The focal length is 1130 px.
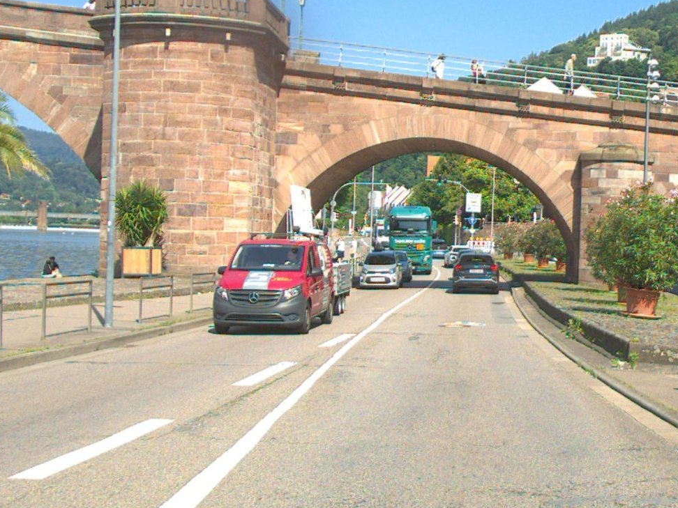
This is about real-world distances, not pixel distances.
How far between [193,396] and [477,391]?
3344 millimetres

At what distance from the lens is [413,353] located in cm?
1851

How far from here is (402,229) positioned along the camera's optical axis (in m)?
65.1

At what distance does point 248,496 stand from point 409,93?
36.3m

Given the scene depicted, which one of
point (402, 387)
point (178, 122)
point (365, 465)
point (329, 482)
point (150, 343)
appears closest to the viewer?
point (329, 482)

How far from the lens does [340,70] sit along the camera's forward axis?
4311 cm

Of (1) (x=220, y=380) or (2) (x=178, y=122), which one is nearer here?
(1) (x=220, y=380)

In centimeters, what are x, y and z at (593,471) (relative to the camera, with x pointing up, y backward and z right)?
(-158, -838, 193)

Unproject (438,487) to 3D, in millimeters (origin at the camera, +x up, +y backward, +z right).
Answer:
(-1556, -7817, 691)

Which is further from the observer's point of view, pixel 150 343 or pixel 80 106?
pixel 80 106

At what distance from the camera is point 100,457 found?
9095mm

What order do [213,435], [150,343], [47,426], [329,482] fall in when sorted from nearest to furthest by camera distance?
[329,482] → [213,435] → [47,426] → [150,343]

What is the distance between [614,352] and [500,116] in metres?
26.3

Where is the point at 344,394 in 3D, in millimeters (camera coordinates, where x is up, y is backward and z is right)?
(-1544, -12994, 60)

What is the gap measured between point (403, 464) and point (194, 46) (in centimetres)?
3169

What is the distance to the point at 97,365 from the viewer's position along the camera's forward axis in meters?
16.9

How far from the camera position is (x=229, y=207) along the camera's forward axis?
39282 millimetres

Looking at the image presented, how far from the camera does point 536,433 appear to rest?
405 inches

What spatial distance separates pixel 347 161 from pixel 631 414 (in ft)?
111

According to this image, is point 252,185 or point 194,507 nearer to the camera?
point 194,507

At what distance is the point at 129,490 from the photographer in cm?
778

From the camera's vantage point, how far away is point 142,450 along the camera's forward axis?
9492 millimetres

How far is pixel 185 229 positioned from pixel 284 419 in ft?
93.1
